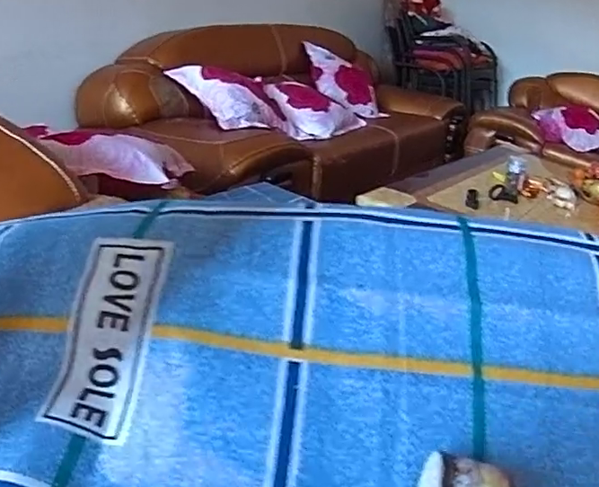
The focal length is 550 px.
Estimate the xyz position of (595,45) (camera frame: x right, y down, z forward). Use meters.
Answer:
(2.217, -1.544, 3.456)

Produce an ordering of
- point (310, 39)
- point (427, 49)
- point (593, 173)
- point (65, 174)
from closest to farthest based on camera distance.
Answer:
point (65, 174)
point (593, 173)
point (310, 39)
point (427, 49)

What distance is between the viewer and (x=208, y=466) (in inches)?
7.23

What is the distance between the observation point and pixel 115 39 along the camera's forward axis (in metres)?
2.356

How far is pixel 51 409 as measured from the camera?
0.627 ft

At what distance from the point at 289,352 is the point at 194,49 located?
2.477m

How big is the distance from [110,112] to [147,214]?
2.077 meters

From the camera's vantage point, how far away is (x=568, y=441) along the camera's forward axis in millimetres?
208

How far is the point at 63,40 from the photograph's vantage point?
2.142 metres

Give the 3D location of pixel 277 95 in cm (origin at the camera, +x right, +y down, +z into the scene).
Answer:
(-7.6, -66.4, 241.0)

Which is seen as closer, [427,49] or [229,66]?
[229,66]

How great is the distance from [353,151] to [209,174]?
77.3cm

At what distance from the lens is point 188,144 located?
6.139 feet

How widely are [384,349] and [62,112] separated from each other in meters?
2.354

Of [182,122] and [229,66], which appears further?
[229,66]

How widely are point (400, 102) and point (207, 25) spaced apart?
1.237 metres

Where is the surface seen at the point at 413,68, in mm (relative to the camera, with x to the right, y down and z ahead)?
(848, -1269, 3780)

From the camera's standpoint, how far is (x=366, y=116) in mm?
2901

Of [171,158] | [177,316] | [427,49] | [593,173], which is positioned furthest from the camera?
[427,49]

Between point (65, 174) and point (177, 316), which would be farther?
point (65, 174)

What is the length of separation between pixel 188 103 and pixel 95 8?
0.668 meters

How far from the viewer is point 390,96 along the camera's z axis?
10.981 ft

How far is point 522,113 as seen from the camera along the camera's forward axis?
3.284m
